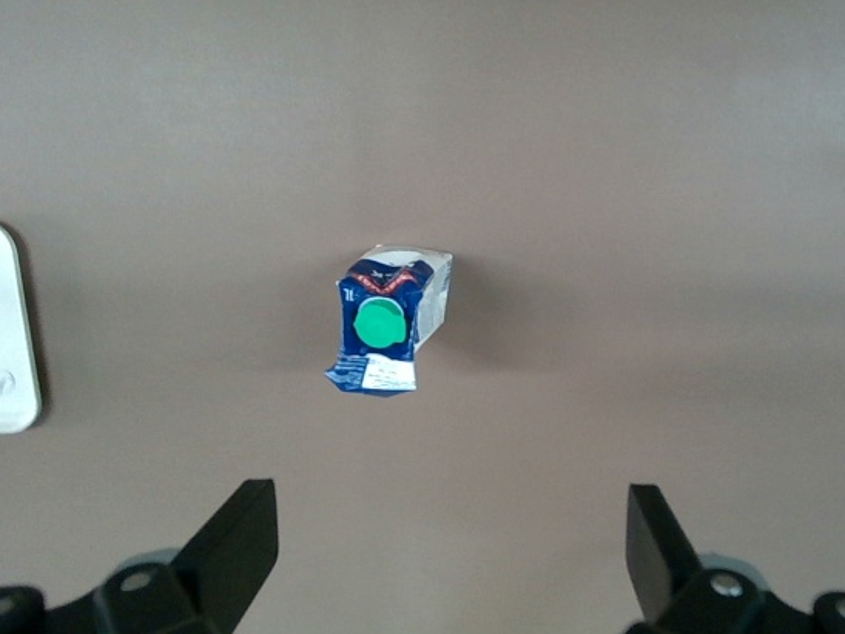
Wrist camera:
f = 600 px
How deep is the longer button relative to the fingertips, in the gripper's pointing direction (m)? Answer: The camera can't see the longer button from here.
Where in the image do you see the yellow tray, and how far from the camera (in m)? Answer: I can't tell, because I don't see any yellow tray.
